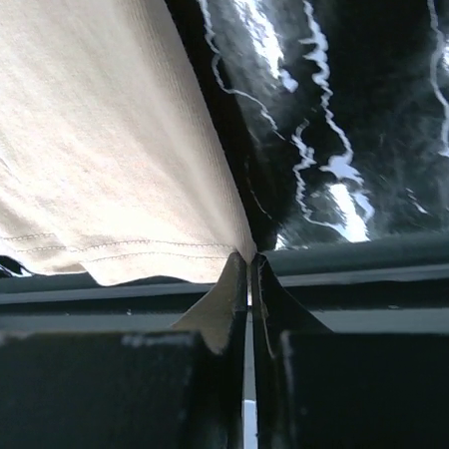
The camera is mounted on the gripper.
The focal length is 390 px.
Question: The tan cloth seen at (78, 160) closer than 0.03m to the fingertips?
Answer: no

